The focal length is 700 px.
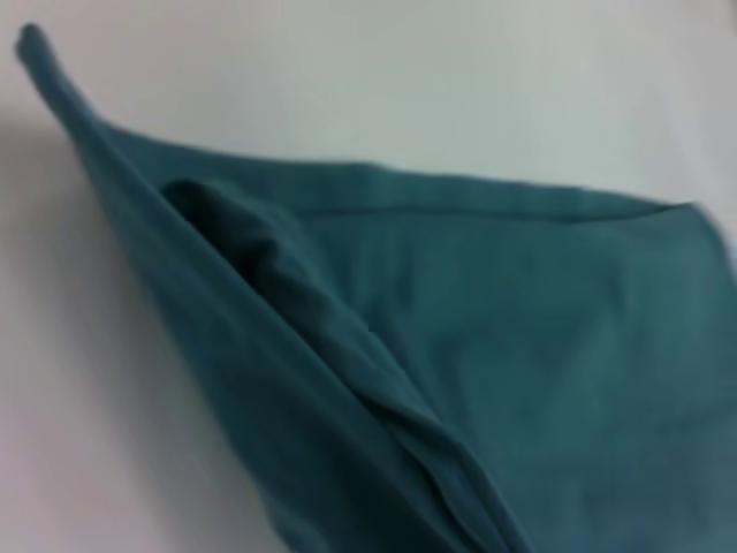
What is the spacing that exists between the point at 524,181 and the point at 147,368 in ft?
0.881

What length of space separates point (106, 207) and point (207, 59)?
9.1cm

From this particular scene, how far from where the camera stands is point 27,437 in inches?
8.12

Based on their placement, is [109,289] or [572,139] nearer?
[109,289]

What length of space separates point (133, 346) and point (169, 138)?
0.084m

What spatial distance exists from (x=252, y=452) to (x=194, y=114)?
13.5 centimetres

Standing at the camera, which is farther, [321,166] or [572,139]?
[572,139]

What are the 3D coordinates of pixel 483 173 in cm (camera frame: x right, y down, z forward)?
(7.0, -6.2, 39.9)

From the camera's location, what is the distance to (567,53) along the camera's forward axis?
1.698ft

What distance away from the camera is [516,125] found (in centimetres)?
43.9

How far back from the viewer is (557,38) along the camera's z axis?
515mm

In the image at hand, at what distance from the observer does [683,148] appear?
1.975 ft

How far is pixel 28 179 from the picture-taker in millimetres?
231

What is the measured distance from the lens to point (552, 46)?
506mm

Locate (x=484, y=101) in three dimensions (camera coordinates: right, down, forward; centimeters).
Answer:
(7.4, -10.8, 42.4)

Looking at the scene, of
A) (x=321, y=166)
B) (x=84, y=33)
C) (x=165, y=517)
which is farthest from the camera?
(x=321, y=166)

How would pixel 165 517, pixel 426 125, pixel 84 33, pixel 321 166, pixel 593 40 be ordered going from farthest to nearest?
1. pixel 593 40
2. pixel 426 125
3. pixel 321 166
4. pixel 84 33
5. pixel 165 517

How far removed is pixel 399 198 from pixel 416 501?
149 millimetres

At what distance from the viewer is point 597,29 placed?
0.566 meters

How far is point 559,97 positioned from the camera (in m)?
0.488

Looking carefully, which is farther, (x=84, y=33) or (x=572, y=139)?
(x=572, y=139)

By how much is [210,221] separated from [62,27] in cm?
8.7

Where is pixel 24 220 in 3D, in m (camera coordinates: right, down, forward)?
(-0.107, -0.019, 0.226)
